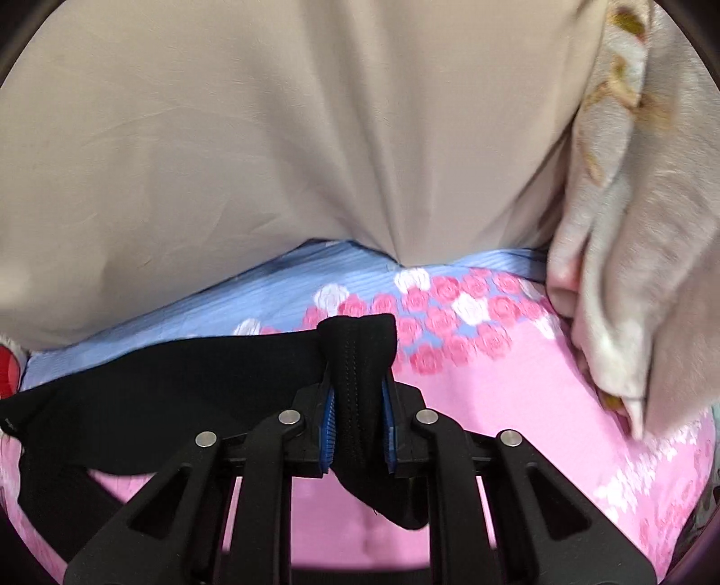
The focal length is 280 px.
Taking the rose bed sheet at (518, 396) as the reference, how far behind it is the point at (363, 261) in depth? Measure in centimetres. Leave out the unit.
12.6
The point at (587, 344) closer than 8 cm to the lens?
no
